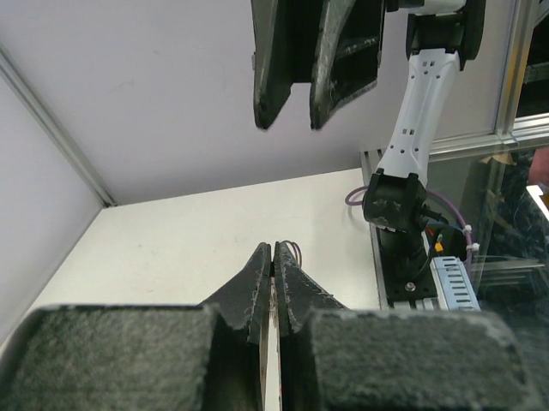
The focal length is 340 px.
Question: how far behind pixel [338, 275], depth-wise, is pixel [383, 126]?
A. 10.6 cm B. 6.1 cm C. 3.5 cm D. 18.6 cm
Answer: D

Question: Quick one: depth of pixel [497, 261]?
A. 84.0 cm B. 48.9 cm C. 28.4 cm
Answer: B

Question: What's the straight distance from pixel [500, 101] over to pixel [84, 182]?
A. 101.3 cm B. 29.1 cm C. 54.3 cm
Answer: A

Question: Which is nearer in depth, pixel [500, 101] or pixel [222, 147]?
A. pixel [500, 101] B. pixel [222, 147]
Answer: A

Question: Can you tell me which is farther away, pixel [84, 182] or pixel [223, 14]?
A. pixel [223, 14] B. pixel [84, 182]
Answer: B

